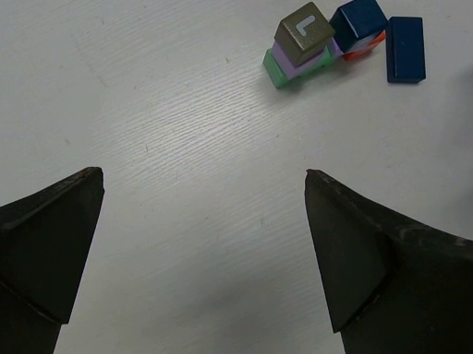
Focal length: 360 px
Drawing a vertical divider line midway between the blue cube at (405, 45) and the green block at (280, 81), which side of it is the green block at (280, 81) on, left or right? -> left
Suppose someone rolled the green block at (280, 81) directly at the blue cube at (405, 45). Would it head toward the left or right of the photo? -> right
